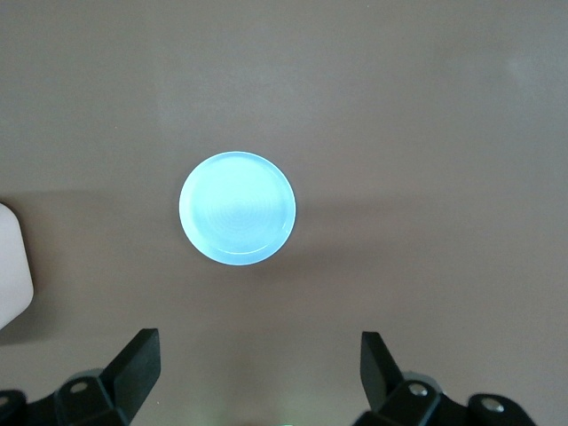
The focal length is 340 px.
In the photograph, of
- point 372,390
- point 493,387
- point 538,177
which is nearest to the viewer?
point 372,390

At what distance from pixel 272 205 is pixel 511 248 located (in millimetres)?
425

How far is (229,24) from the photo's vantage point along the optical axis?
507mm

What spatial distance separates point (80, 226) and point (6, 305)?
5.82 inches

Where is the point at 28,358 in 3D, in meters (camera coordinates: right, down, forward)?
(-0.457, 0.257, 0.604)

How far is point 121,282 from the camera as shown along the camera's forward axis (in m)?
0.581

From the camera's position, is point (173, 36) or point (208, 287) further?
point (208, 287)

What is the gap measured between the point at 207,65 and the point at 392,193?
35.6cm

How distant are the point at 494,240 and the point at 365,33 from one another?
0.407m

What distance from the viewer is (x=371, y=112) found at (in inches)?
21.28

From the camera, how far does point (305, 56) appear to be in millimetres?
520

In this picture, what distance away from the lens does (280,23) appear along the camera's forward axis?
0.510 metres

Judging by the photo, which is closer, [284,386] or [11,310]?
[11,310]

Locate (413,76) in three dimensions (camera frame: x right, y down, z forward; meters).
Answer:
(0.198, -0.215, 0.532)

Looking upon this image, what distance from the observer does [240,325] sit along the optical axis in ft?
1.985

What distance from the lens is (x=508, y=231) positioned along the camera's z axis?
589mm

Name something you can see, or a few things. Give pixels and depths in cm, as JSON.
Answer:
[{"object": "light blue plate", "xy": [238, 208], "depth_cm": 55.8}, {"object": "white lidded box", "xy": [10, 266], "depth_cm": 51.0}]

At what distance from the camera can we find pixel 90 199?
1.808 feet
